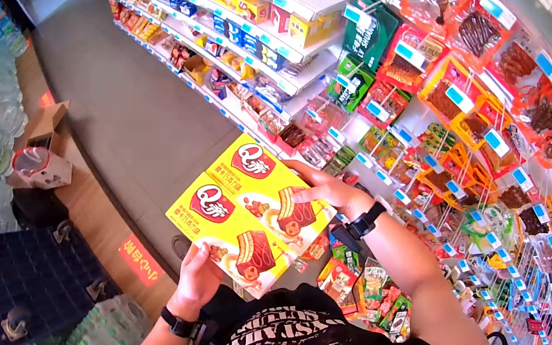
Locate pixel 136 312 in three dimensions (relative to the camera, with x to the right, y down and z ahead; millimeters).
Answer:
(-746, 732, 1063)

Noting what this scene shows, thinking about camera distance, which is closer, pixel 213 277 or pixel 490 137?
pixel 213 277

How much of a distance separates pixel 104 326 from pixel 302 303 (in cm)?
92.1

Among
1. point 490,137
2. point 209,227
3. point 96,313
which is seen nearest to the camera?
point 209,227

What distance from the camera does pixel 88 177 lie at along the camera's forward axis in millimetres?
1442

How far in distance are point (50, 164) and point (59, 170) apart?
0.10 meters

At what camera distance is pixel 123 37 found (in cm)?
251.3

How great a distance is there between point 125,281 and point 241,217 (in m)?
1.25

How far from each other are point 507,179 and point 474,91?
45.7cm

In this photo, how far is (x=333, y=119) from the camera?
4.154 feet

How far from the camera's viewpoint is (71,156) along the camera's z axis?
1.44 metres

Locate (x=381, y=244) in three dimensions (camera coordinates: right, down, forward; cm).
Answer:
(19.9, 13.2, 44.0)

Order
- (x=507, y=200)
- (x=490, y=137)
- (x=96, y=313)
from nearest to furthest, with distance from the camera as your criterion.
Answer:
(x=490, y=137) < (x=507, y=200) < (x=96, y=313)

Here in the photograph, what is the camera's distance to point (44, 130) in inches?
55.95

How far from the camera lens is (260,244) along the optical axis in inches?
16.75

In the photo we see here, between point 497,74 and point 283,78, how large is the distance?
85.2 cm

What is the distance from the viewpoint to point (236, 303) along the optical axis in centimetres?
69.6

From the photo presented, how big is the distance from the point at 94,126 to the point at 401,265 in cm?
235.3

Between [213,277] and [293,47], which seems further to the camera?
[293,47]

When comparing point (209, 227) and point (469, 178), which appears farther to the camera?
point (469, 178)

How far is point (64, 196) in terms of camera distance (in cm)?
134.6

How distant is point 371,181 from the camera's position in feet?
4.66

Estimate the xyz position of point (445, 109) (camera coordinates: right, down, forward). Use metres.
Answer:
(0.625, -0.245, 0.775)
